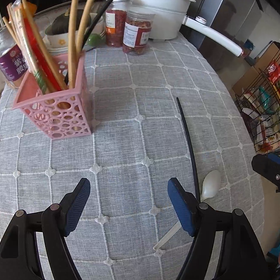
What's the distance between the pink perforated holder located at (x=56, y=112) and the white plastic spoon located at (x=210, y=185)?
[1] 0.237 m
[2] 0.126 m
1

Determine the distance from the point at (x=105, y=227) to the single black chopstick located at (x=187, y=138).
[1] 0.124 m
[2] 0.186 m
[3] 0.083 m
2

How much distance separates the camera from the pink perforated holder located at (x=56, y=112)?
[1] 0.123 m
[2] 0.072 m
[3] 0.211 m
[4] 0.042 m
1

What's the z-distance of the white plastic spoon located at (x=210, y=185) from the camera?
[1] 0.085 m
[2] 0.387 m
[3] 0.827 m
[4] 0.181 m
4

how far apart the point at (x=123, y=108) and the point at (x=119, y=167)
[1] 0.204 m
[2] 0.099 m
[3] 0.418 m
2

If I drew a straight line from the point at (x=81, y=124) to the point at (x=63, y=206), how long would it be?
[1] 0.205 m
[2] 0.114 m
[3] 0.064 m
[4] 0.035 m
2

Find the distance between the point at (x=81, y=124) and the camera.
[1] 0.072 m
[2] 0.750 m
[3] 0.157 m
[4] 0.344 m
3

